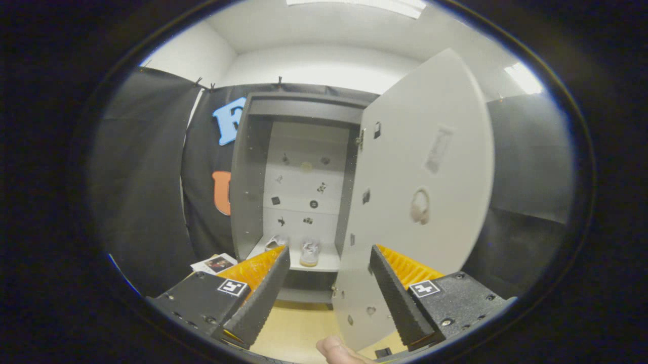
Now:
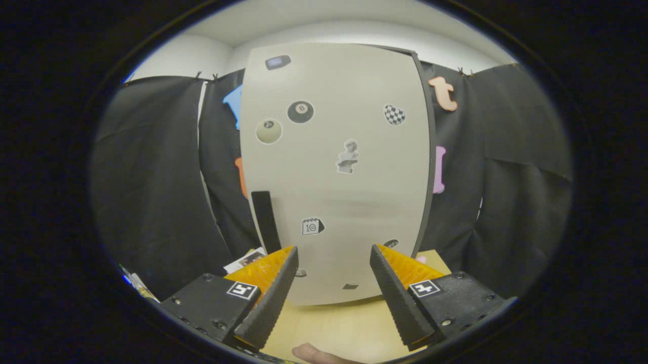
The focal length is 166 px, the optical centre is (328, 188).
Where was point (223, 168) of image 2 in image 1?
[200, 177]
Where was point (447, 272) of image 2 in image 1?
hidden
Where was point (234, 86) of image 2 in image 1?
[226, 101]
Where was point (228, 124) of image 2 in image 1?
[213, 137]
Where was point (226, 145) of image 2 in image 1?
[207, 157]
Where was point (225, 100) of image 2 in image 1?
[214, 113]
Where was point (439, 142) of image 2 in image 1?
hidden
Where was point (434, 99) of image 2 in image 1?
hidden
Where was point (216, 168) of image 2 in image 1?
[195, 175]
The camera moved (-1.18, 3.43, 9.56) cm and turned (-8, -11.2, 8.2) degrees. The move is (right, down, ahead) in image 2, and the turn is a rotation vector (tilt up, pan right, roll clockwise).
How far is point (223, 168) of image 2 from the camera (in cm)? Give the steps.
Same point in image 1: (200, 177)
Lens distortion: too large to triangulate
Depth ≈ 78.3 cm
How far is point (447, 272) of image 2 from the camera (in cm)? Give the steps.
Same point in image 1: hidden, so can't triangulate
Depth ≈ 54.8 cm
